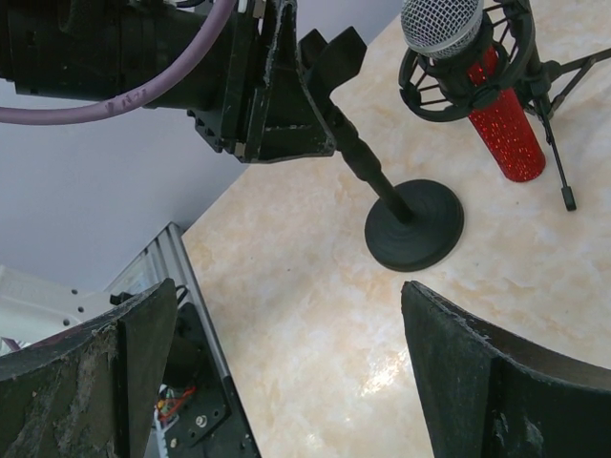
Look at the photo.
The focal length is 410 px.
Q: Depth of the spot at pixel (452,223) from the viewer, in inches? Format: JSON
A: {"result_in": 16.7}
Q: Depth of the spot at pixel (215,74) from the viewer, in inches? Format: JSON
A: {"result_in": 9.4}
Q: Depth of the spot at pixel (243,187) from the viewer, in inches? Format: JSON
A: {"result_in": 27.4}
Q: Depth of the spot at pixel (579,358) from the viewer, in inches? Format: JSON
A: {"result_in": 12.5}
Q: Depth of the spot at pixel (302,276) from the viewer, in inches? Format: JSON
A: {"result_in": 20.6}
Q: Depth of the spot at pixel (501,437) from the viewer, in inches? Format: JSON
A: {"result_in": 3.0}
